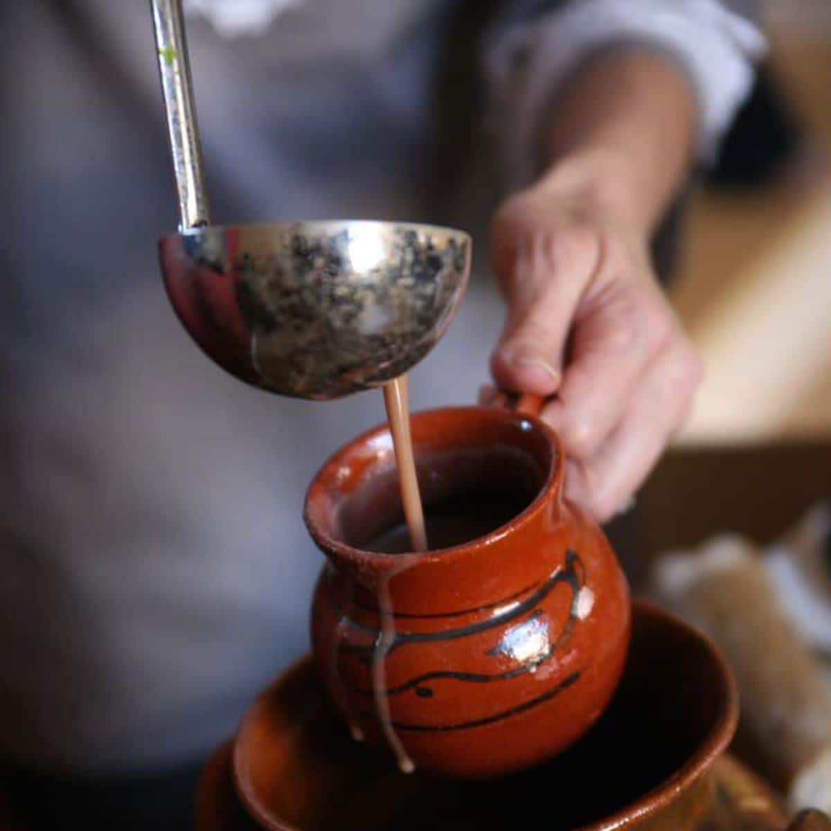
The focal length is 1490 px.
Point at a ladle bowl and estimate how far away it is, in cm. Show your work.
Pixel: (316, 300)
Endpoints: (172, 300), (461, 295)
Apparent span = sqrt((461 - 172)^2 + (300 - 295)^2) = 289 px
Real span: about 8.2 cm
Depth = focal length * real span / apparent span = 1490 * 8.2 / 289 = 42.3 cm
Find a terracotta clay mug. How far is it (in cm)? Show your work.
Pixel: (471, 602)
Endpoints: (421, 412), (507, 771)
Apparent span = sqrt((507 - 421)^2 + (771 - 412)^2) = 369 px
Real span: about 11.4 cm
Depth = focal length * real span / apparent span = 1490 * 11.4 / 369 = 46.0 cm
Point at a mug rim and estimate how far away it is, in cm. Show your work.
Pixel: (443, 552)
Endpoints: (306, 525), (562, 458)
Apparent span = sqrt((562 - 306)^2 + (525 - 458)^2) = 265 px
Real span: about 8.1 cm
Depth = focal length * real span / apparent span = 1490 * 8.1 / 265 = 45.5 cm
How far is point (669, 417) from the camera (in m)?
0.596
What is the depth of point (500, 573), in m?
0.450
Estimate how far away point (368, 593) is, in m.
0.456
